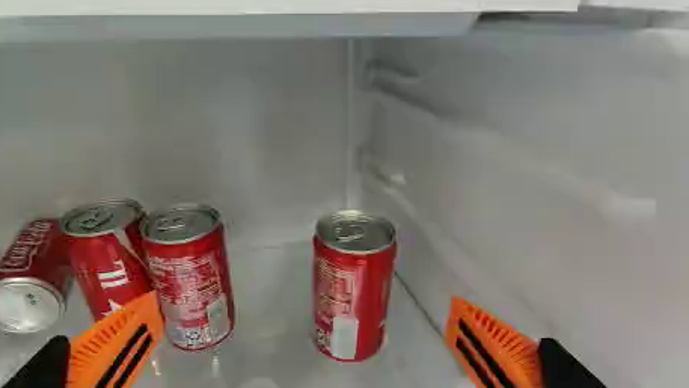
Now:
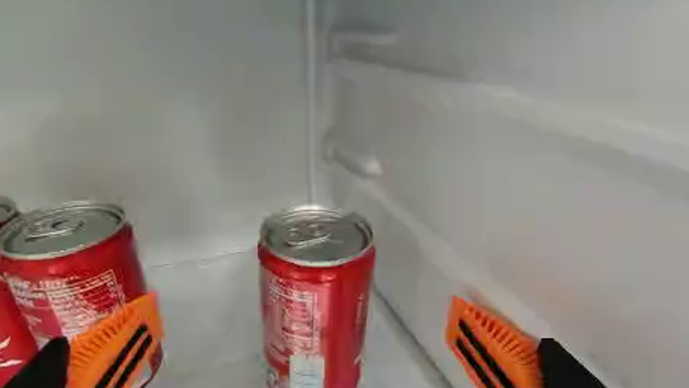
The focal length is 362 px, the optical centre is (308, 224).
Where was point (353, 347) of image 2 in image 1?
[379, 314]
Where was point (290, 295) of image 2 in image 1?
[335, 273]
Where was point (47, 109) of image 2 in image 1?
[147, 130]
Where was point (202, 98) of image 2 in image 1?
[262, 119]
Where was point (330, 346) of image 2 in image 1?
[362, 312]
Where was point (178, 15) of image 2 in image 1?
[247, 56]
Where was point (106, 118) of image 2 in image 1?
[189, 136]
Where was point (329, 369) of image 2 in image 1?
[360, 328]
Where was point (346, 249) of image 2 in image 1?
[375, 243]
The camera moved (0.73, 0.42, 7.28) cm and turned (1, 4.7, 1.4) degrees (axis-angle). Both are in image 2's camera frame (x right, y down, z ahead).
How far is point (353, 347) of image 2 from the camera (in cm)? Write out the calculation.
Match in image 1: (379, 314)
Lens distortion: small
Without the rotation = (379, 314) rotated by (-1, -4.7, -1.4) degrees = (351, 318)
Shift in y = 318 − 347 = -29 px
Pixels from centre = 318 − 224 = 94 px
Depth = (focal length × move down − pixels from centre × move ahead) / shift = (362 × 0.42 − 94 × 7.28) / (-29) = (152.04 − 684.32) / (-29) = -532.28 / (-29) = 18.4 cm
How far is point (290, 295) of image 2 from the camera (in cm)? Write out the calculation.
Match in image 1: (335, 273)
Lens distortion: small
Without the rotation = (335, 273) rotated by (-1, -4.7, -1.4) degrees = (307, 279)
Shift in x = 307 − 290 = 17 px
Pixels from centre = 307 − 308 = -1 px
Depth = (focal length × move right − pixels from centre × move ahead) / shift = (362 × 0.73 − (-1) × 7.28) / 17 = (264.26 − (-7.28)) / 17 = 271.54 / 17 = 16.0 cm
